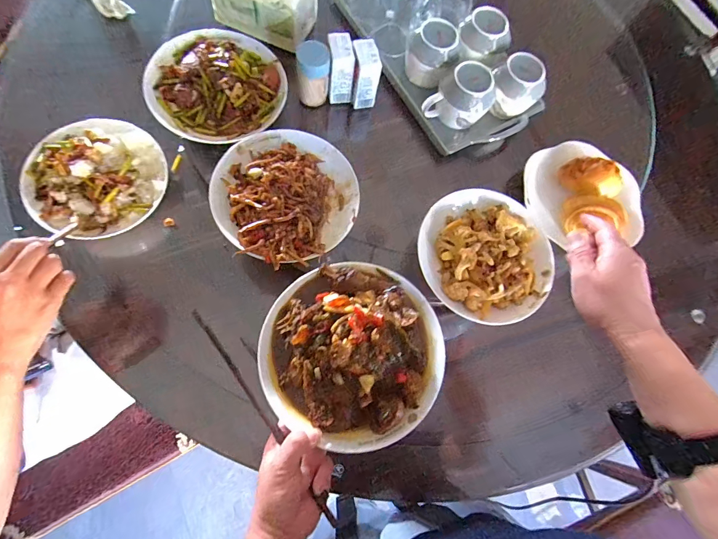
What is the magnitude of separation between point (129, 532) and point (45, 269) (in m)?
1.047

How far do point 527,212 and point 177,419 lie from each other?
2.010ft

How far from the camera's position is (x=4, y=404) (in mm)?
419

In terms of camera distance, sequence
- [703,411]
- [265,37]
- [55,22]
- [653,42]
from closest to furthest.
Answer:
[703,411] → [265,37] → [55,22] → [653,42]

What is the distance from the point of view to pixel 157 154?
57.3cm

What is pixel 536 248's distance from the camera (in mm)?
531

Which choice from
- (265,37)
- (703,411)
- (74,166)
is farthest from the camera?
(265,37)

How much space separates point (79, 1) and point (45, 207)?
41.9cm

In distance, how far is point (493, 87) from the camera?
1.821ft

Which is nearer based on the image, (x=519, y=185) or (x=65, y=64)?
(x=519, y=185)

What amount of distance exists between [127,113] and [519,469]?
1022 mm

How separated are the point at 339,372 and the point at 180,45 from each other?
0.539 m

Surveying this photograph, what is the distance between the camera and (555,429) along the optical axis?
610mm

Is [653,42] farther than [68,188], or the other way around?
[653,42]

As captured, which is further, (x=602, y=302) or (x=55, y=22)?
(x=55, y=22)

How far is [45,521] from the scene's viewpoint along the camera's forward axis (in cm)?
68.4

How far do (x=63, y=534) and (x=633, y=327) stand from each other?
1.493 metres

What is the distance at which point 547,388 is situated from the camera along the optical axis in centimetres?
62.5

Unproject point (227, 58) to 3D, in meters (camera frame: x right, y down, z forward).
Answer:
(-0.191, -0.306, 0.529)

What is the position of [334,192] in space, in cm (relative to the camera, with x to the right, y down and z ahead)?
(-3.7, -11.5, 54.2)

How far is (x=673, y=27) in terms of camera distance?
897 millimetres

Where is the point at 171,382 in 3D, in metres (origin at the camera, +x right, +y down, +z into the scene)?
(-0.290, 0.174, 0.558)

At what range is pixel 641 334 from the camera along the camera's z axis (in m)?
0.339
